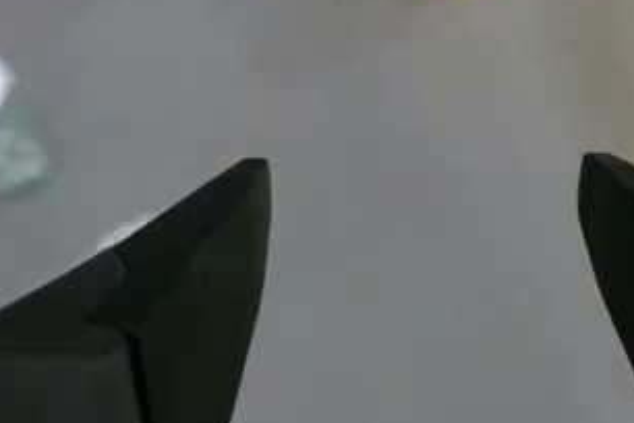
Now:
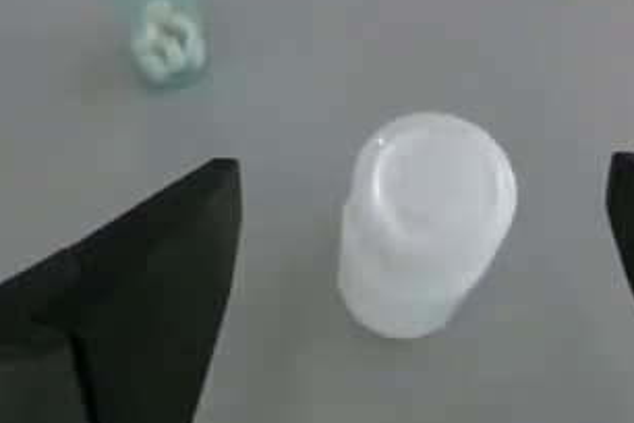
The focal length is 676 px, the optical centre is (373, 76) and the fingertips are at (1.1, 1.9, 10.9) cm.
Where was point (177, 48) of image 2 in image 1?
[17, 166]
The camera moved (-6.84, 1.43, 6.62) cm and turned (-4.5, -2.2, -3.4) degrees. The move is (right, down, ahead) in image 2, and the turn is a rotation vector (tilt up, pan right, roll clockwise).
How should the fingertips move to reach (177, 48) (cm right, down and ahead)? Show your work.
Same point in image 1: (17, 166)
Lens distortion: small
Corrected for the turn = (17, 166) rotated by (4.5, 2.2, 3.4) degrees = (49, 91)
Disparity in x = 49 − 177 = -128 px
Pixels from centre = 49 − 373 = -324 px
Depth = (focal length × move right − pixels from centre × move ahead) ÷ disparity = (676 × (-6.84) − (-324) × 6.62) ÷ (-128) = (-4623.84 − (-2144.88)) ÷ (-128) = -2478.96 ÷ (-128) = 19.4 cm
Right of the camera = (x − centre x) × depth ÷ focal length = (177 − 373) × 19.4 ÷ 676 = -5.6 cm
Down from the camera = (y − centre y) × depth ÷ focal length = (48 − 76) × 19.4 ÷ 676 = -0.8 cm
Offset = (right, down, depth) − fingertips = (-5.6, -0.8, 19.4) − (1.1, 1.9, 10.9) = (-6.7, -2.7, 8.5) cm
Between the fingers? no
